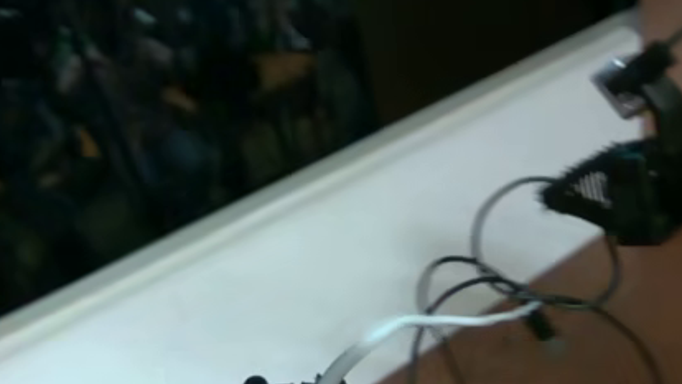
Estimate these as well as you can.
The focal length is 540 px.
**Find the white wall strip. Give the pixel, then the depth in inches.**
column 178, row 333, 26.0 in

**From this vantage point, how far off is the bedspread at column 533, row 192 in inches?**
No bedspread in this image.

